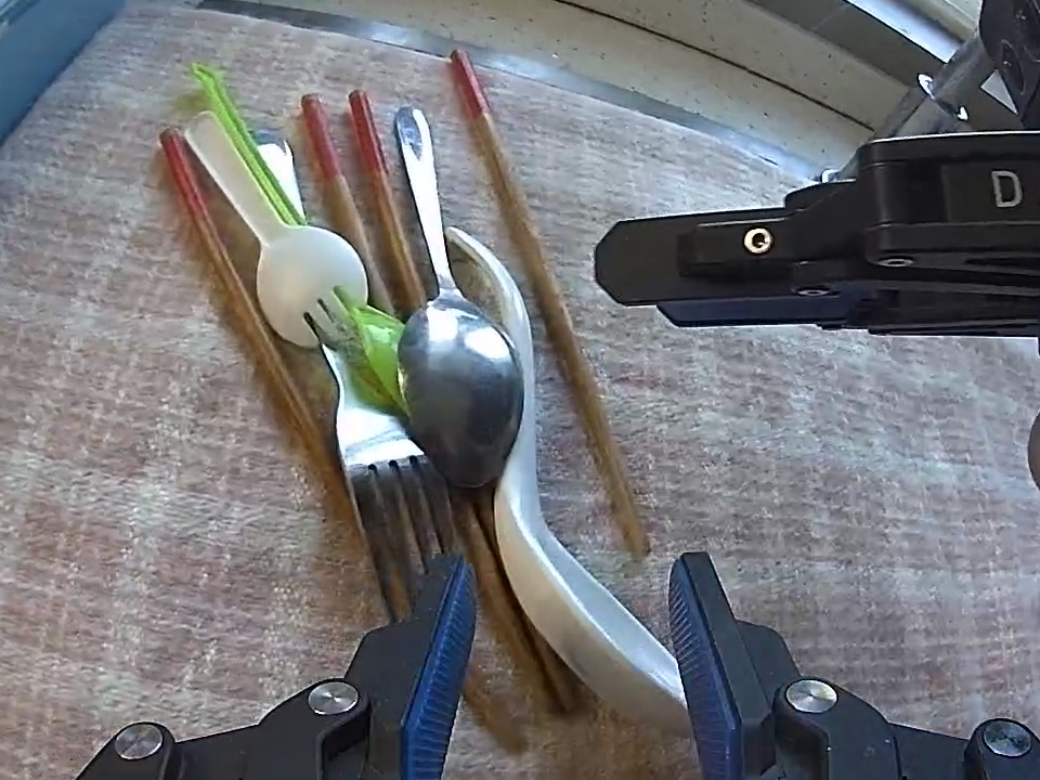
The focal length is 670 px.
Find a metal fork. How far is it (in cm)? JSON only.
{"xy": [398, 489], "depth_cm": 15.5}
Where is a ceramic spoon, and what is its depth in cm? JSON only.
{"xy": [577, 615], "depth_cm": 14.7}
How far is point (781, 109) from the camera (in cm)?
42.6
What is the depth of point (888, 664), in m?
0.191
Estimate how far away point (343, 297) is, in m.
0.173
